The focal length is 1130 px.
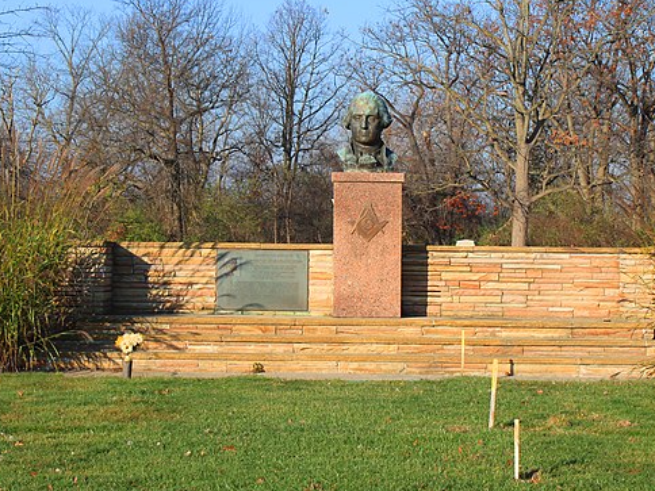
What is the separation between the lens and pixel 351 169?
666 inches

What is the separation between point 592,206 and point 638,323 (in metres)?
16.5

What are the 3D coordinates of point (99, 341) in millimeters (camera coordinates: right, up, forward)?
(-2951, -1242, 14760)

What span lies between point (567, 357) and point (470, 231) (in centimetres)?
2583

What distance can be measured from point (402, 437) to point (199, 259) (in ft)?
29.5

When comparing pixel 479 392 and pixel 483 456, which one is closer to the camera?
pixel 483 456

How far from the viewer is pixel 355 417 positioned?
996 cm

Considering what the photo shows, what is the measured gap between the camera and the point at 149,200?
37059 millimetres

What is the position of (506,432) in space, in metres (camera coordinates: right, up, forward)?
(1.45, -1.51, 9.14)

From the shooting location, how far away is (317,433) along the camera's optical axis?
912 centimetres

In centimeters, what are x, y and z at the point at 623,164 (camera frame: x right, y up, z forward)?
(870, 239, 3280)

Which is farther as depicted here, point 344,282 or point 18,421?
point 344,282

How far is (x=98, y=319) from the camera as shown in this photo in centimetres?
1547

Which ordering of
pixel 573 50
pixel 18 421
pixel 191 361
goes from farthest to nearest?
pixel 573 50, pixel 191 361, pixel 18 421

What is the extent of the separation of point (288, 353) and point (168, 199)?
74.8 ft

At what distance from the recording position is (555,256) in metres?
17.2

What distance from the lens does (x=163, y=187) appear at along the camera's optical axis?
37.1 meters

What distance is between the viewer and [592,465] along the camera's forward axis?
25.9ft

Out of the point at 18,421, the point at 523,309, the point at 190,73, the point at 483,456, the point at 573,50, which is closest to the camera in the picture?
the point at 483,456

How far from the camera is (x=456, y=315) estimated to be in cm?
1706

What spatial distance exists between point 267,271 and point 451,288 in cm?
285

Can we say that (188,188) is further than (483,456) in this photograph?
Yes

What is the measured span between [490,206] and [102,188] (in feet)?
83.3
